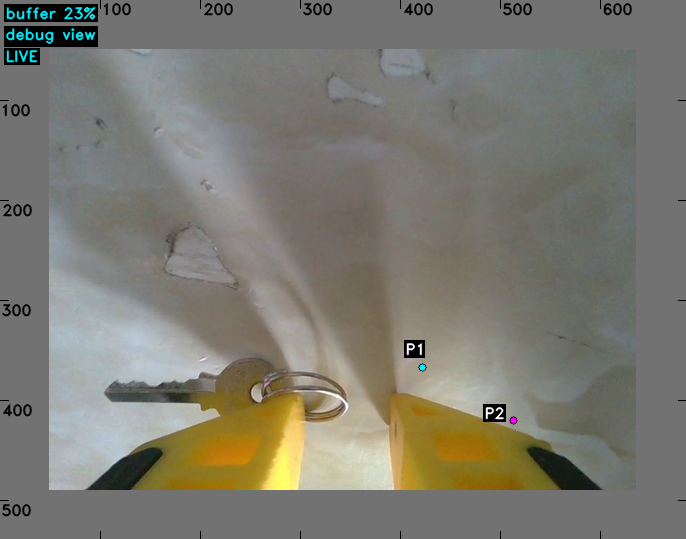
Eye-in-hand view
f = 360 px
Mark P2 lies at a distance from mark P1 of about 3.0cm.
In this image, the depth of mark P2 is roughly 9.3cm.
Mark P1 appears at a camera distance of 8.7cm.
